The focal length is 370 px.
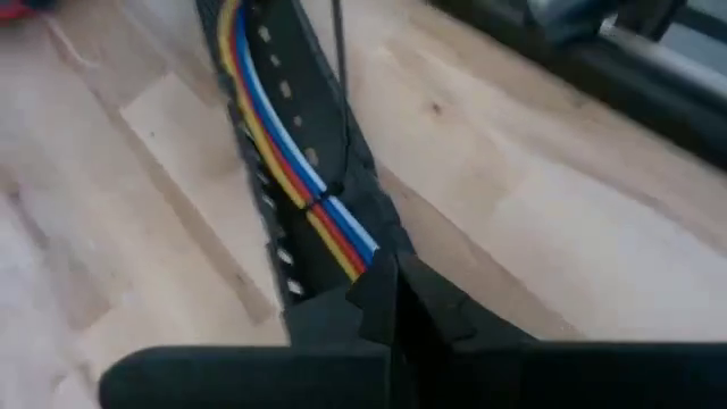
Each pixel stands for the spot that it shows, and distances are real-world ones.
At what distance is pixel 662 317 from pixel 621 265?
2.5 centimetres

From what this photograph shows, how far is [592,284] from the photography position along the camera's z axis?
16.7 centimetres

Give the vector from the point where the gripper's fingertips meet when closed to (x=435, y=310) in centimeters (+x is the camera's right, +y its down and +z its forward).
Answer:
(0.3, 0.1, -4.1)

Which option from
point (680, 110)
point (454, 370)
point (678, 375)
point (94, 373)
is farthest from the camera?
point (94, 373)

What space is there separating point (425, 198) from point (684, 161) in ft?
0.417

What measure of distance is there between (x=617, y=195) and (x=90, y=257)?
1.020 ft

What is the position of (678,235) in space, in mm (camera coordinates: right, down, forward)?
(147, 14, 169)

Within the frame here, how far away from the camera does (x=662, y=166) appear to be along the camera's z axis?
0.181 meters

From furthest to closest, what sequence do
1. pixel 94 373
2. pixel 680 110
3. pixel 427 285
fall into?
pixel 94 373 > pixel 680 110 > pixel 427 285

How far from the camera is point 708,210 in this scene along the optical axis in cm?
16.9

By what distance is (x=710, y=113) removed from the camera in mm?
166

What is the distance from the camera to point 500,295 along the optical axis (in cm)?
17.4

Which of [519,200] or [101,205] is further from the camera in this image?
[101,205]

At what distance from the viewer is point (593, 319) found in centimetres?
16.1

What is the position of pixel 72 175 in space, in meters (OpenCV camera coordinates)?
(-0.209, -0.022, 0.263)

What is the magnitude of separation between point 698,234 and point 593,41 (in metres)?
0.106

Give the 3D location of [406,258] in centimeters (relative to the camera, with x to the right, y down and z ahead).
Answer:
(1.2, 1.4, 9.7)

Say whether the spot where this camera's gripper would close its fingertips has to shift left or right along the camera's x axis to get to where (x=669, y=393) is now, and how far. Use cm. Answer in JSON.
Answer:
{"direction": "right", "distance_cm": 1.9}

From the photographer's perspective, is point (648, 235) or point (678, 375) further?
point (648, 235)

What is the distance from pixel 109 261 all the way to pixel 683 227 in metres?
0.317

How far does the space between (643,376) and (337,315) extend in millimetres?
45

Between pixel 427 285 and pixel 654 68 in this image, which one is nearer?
pixel 427 285

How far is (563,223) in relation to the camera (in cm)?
18.2

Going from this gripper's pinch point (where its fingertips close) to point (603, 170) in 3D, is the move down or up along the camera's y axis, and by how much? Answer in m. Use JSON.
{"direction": "up", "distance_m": 0.037}

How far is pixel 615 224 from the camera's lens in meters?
0.177

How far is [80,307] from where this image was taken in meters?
0.222

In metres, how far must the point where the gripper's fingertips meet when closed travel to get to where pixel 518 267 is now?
0.095
